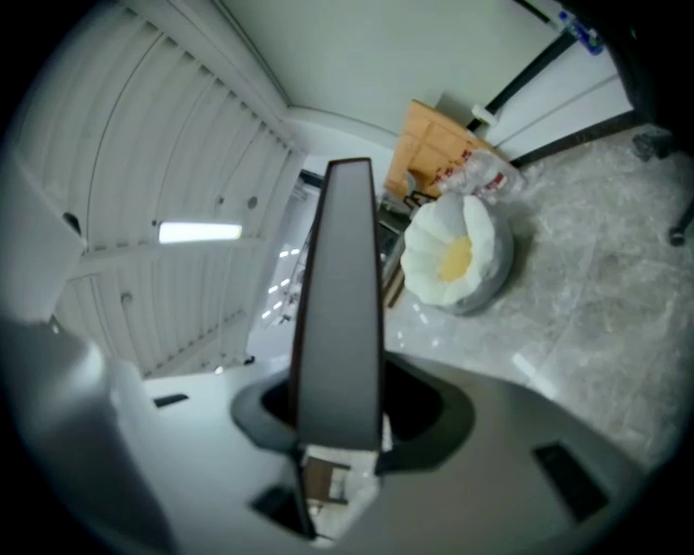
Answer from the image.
Question: Estimate the distance from the camera to the point at (406, 297). Use m.
Answer: 2.17 m

Question: How far is the point at (274, 136) to the point at (406, 297)? Use m.
Answer: 3.14 m

Question: Judge whether the point at (301, 217) lies more than 4 m away from the camera. Return a boolean.
Answer: true

